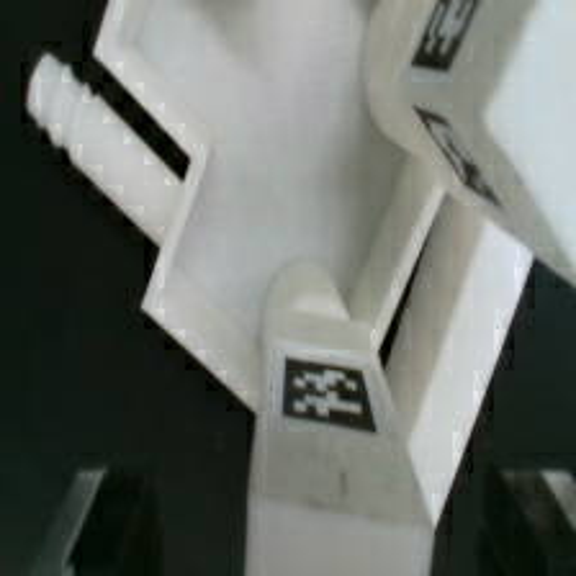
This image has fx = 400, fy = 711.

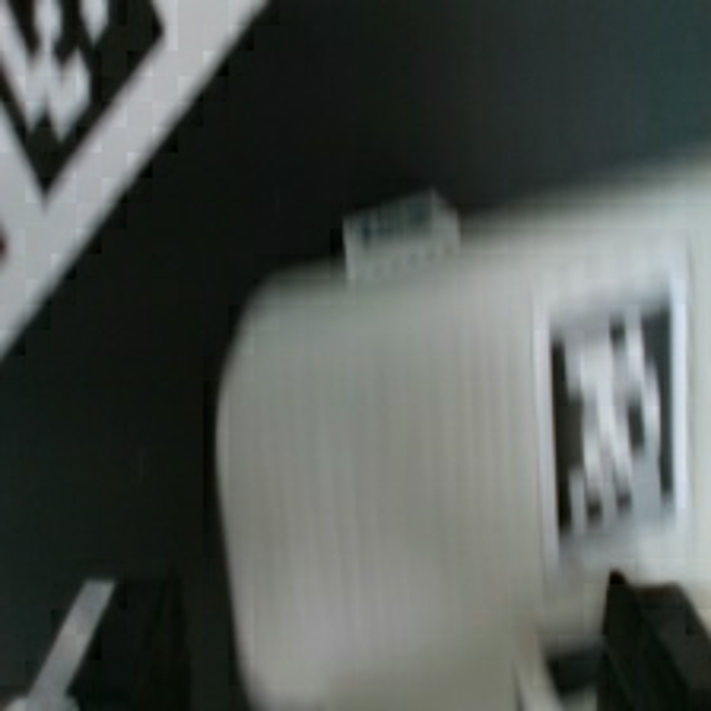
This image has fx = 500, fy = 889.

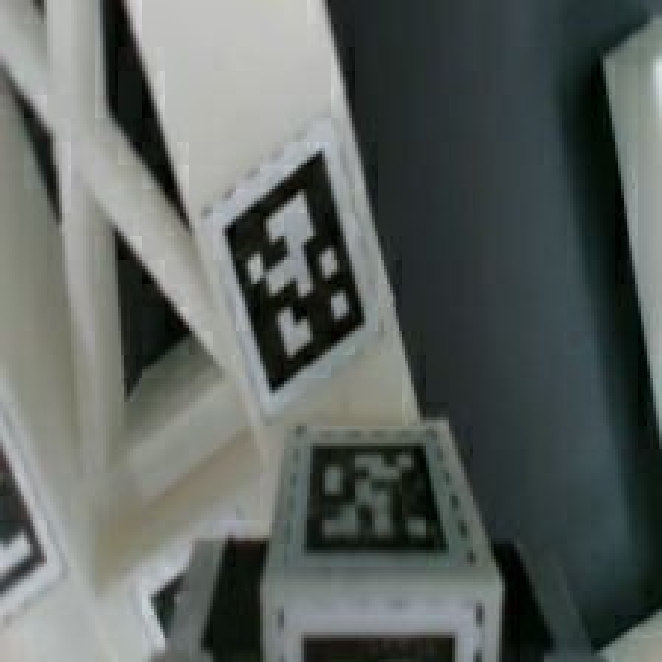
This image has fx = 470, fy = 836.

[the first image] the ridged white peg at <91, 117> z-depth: 12.3cm
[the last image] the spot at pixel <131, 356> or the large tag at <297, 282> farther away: the spot at pixel <131, 356>
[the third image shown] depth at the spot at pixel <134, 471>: 10.6cm
